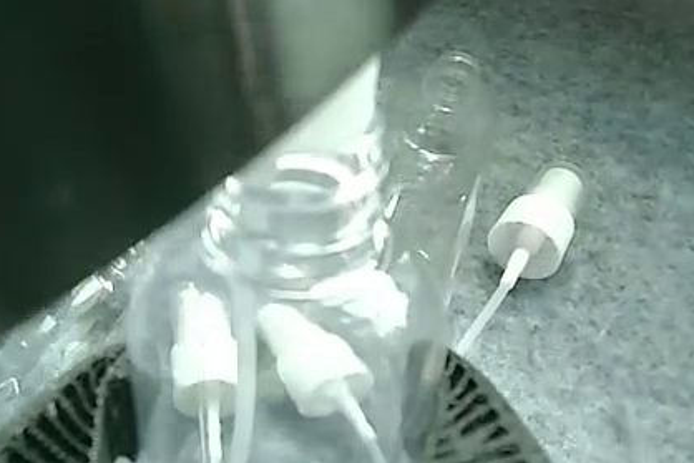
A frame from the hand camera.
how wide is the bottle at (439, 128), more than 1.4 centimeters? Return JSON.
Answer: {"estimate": true}
